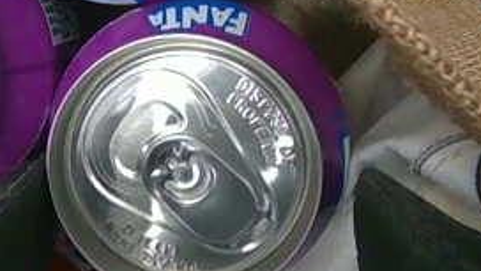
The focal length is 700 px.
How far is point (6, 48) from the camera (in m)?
0.137
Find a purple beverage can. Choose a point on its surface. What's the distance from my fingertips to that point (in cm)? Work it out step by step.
Where the fingertips would meet: pixel (201, 181), depth: about 14.9 cm
Purple beverage can: pixel (197, 151), depth: about 13.1 cm
Ahead = object depth - fingertip depth = 13.1 - 14.9 = -1.8 cm
Right of the fingertips: about -0.1 cm
Down from the fingertips: about -0.8 cm
Distance = sqrt(ahead^2 + right^2 + down^2) = sqrt((-1.8)^2 + (-0.1)^2 + (-0.8)^2) = 2.0 cm
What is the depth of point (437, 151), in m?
0.125
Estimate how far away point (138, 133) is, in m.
0.132
